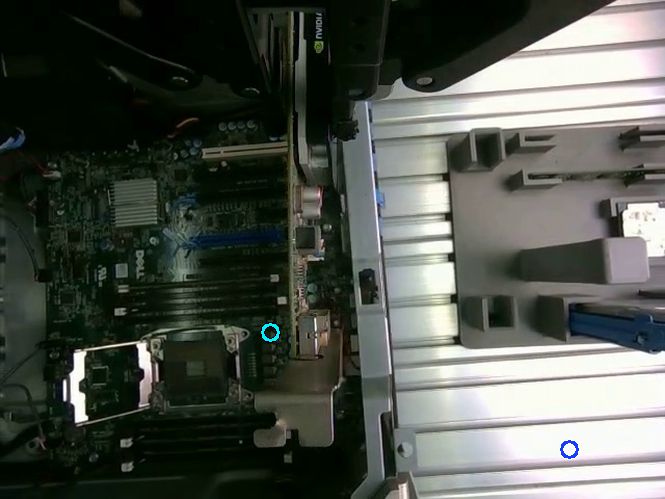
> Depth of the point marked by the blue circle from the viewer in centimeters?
37.9
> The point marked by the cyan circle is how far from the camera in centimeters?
37.2
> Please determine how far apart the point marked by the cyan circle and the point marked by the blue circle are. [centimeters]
30.1
